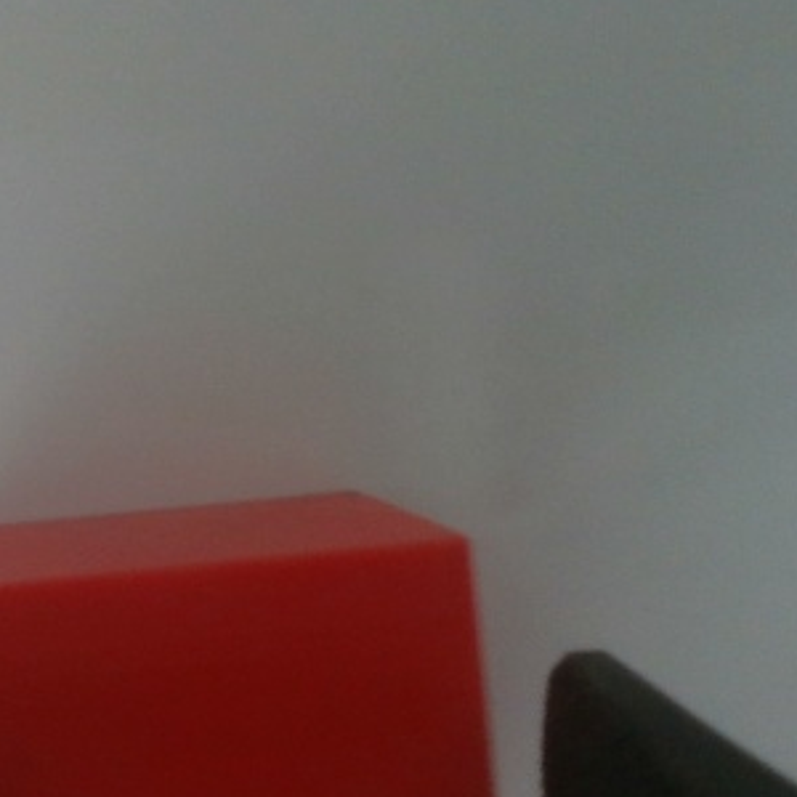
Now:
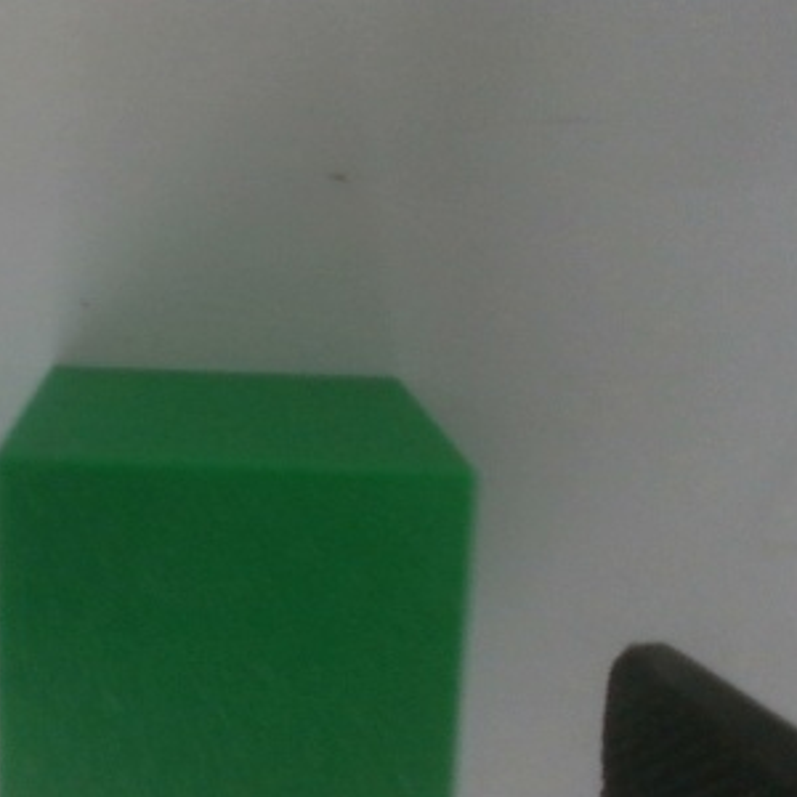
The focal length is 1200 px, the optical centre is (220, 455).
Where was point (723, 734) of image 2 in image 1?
on the gripper
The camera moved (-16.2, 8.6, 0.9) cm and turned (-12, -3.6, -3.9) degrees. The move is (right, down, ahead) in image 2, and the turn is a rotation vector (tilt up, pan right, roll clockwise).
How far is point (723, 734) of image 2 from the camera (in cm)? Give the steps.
Same point in image 1: it moves with the camera, so can't triangulate
Depth by eye ≈ 9.5 cm
